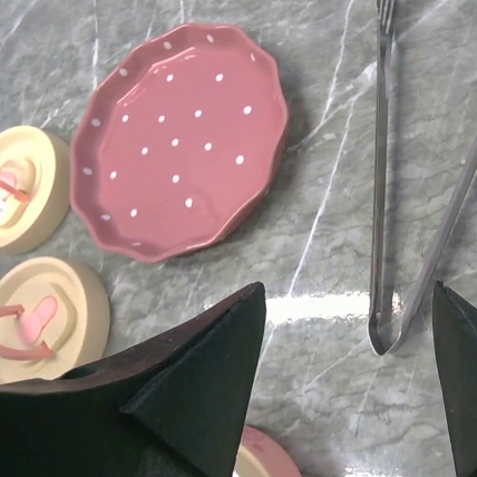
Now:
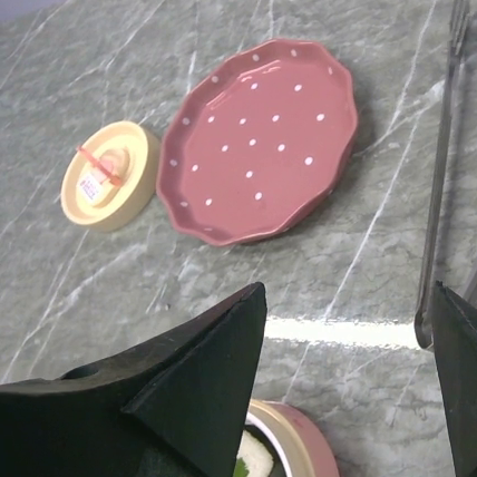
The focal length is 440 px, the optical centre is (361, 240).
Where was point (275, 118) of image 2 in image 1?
[198, 114]
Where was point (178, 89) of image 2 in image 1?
[83, 84]
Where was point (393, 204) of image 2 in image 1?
[335, 200]
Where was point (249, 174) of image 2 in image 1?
[175, 178]
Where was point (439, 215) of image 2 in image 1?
[384, 209]
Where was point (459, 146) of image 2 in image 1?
[398, 133]
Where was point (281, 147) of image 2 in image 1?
[208, 146]
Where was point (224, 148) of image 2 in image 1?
[144, 151]
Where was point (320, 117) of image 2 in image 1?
[247, 110]
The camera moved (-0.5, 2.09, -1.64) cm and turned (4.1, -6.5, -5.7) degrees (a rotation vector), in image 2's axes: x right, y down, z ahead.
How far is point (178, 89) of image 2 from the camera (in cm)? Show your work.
Same point in image 1: (83, 84)
Lens distortion: small
With the camera's turn undone = (83, 84) rotated by (-4.1, 6.5, 5.7) degrees = (167, 104)
Shift in y = 104 - 89 = 15 px
Pixels from centre = 104 - 240 = -136 px
Depth = (focal length * move down - pixels from centre * move ahead) / shift = (440 * 2.09 - (-136) * (-1.64)) / 15 = (919.6 - 223.04) / 15 = 696.56 / 15 = 46.4 cm
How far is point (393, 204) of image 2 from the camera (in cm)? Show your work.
Same point in image 1: (335, 200)
Lens distortion: small
With the camera's turn undone = (335, 200) rotated by (-4.1, 6.5, 5.7) degrees = (387, 232)
Shift in y = 232 - 204 = 28 px
Pixels from centre = 232 - 240 = -8 px
Depth = (focal length * move down - pixels from centre * move ahead) / shift = (440 * 2.09 - (-8) * (-1.64)) / 28 = (919.6 - 13.12) / 28 = 906.48 / 28 = 32.4 cm
